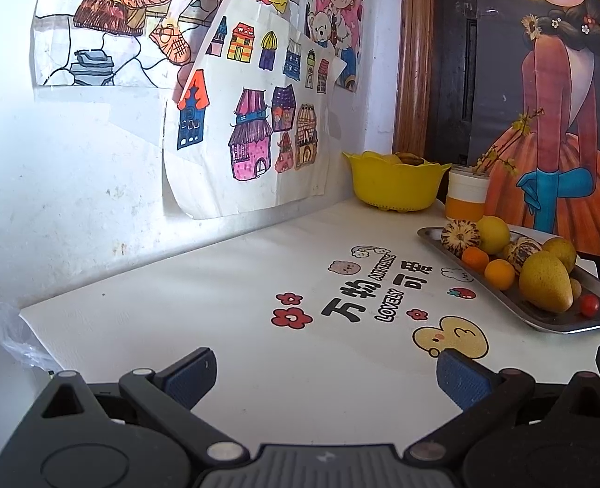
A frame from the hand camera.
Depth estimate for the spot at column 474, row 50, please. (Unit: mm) 763
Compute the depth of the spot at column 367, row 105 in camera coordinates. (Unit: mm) 741
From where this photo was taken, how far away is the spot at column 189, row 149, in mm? 314
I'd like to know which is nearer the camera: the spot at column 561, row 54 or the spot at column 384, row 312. spot at column 384, row 312
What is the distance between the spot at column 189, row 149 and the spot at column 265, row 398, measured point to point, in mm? 241
